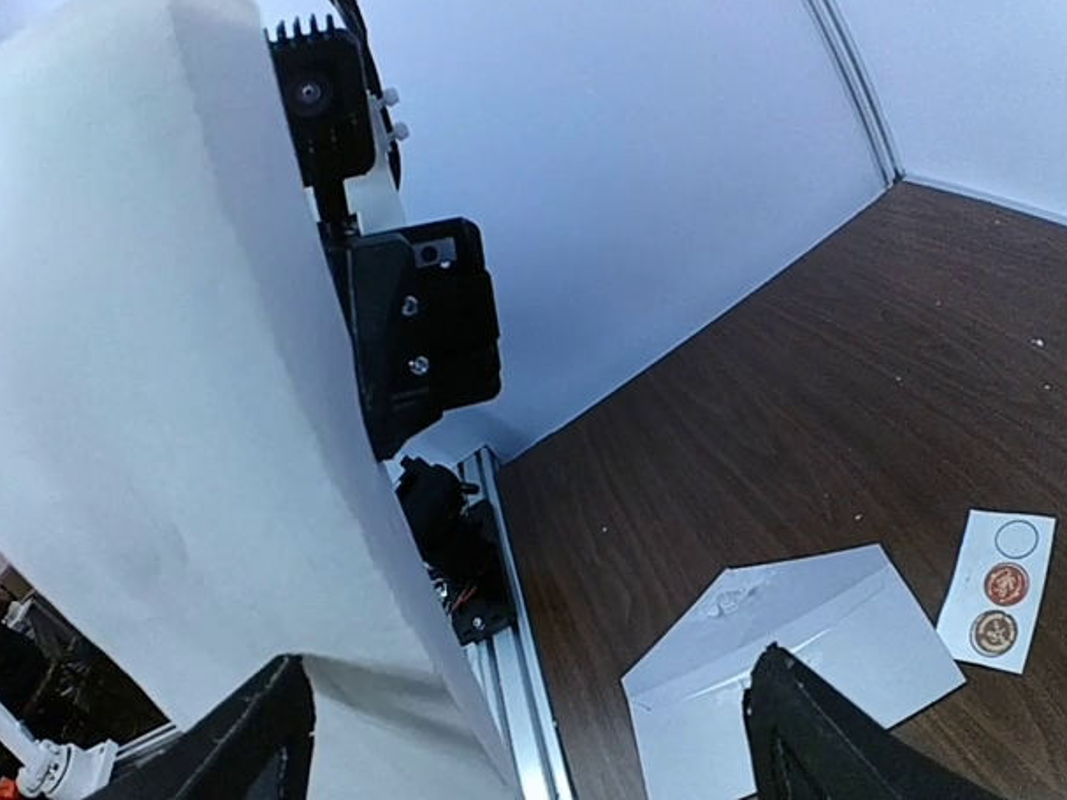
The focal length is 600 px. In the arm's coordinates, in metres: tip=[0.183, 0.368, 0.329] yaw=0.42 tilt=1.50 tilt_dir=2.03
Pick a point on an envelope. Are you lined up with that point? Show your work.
Envelope: at (842, 610)
Where the gripper would land if it went straight down: below the picture
Offset right in the picture ≈ 0.065 m
Offset up in the picture ≈ 0.178 m
Picture right, in the arm's axes = (cos(yaw), sin(yaw)) = (cos(0.42), sin(0.42)) = (0.913, 0.408)
Picture up, in the arm's axes = (-sin(yaw), cos(yaw)) = (-0.408, 0.913)
Move = offset right * picture right + offset up * picture up = 0.065 * (0.913, 0.408) + 0.178 * (-0.408, 0.913) = (-0.013, 0.189) m
Target = tip + move = (0.183, 0.368) + (-0.013, 0.189) = (0.170, 0.557) m
Distance to move = sqrt((-0.013)^2 + 0.189^2) = 0.189 m
Lined up (within 0.02 m)? 0.189 >= 0.02, so no
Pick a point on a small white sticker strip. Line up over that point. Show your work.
Small white sticker strip: at (988, 619)
Where the gripper would land if it went straight down: below the picture
Offset right in the picture ≈ 0.151 m
Offset up in the picture ≈ 0.114 m
Picture right, in the arm's axes = (cos(yaw), sin(yaw)) = (cos(0.42), sin(0.42)) = (0.913, 0.408)
Picture up, in the arm's axes = (-sin(yaw), cos(yaw)) = (-0.408, 0.913)
Move = offset right * picture right + offset up * picture up = 0.151 * (0.913, 0.408) + 0.114 * (-0.408, 0.913) = (0.091, 0.166) m
Target = tip + move = (0.183, 0.368) + (0.091, 0.166) = (0.274, 0.534) m
Distance to move = sqrt(0.091^2 + 0.166^2) = 0.189 m
Lined up before the move (within 0.02 m)? 0.189 >= 0.02, so no
